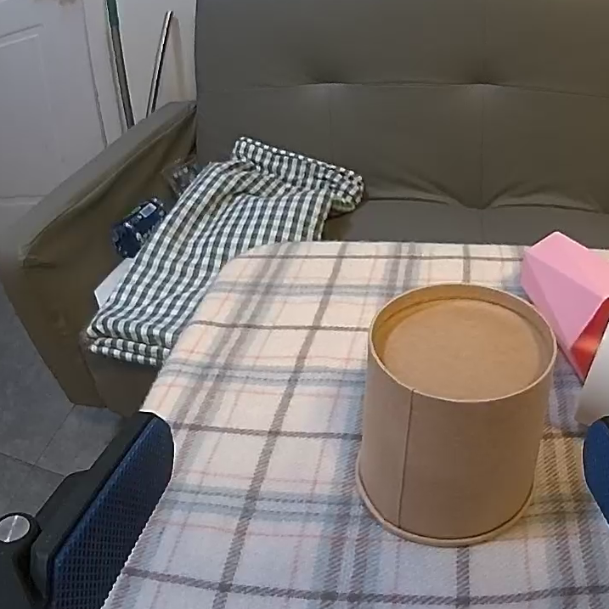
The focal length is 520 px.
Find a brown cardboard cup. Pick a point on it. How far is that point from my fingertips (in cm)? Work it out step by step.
Where the fingertips would meet: at (374, 408), depth ≈ 13.1 cm
Brown cardboard cup: at (450, 411), depth ≈ 16.9 cm
Ahead = object depth - fingertip depth = 16.9 - 13.1 = 3.8 cm
Right of the fingertips ≈ 2.5 cm
Down from the fingertips ≈ 1.2 cm
Distance = √(ahead² + right² + down²) = √(3.8² + 2.5² + 1.2²) = 4.7 cm
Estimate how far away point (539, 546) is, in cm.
20.2
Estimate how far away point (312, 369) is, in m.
0.308
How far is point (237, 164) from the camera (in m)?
0.935
